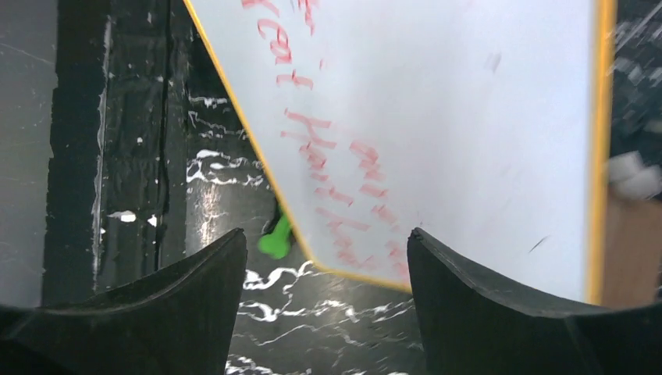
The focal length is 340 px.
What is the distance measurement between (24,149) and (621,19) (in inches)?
31.80

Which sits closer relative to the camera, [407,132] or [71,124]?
[407,132]

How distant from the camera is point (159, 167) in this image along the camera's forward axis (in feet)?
1.319

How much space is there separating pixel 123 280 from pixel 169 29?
0.304m

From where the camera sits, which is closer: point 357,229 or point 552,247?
point 552,247

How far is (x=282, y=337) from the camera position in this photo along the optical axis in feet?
1.342

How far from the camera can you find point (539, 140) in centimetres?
19.6

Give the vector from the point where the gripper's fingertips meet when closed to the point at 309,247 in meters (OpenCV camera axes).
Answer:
(-0.018, 0.049, 0.253)

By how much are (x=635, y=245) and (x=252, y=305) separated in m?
0.524

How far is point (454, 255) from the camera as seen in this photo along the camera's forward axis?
108mm

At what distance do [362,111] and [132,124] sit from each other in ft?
0.979

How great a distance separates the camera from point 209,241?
0.404 meters

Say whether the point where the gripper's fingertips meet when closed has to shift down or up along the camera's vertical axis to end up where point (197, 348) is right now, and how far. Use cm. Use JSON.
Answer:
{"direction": "down", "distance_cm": 2.5}

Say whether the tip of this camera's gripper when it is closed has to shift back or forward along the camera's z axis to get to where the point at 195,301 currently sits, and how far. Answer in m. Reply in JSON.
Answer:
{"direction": "back", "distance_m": 0.059}

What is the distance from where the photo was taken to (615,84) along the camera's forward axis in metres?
0.487

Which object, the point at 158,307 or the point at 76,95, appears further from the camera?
the point at 76,95

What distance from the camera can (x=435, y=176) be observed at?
9.83 inches

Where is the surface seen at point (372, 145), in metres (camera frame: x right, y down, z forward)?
(0.032, -0.035, 0.265)

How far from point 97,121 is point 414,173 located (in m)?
0.367

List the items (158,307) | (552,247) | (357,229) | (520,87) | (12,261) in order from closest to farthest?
(158,307)
(520,87)
(552,247)
(357,229)
(12,261)

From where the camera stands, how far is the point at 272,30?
250 millimetres

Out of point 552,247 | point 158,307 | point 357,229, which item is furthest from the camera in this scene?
point 357,229

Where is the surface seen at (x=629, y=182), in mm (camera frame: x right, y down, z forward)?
(392, -11, 440)

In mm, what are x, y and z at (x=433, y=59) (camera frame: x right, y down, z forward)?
(62, -79, 203)

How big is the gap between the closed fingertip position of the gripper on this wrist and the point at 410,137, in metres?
0.126

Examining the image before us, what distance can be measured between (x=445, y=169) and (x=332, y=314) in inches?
10.09

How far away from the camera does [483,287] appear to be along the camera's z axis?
0.083m
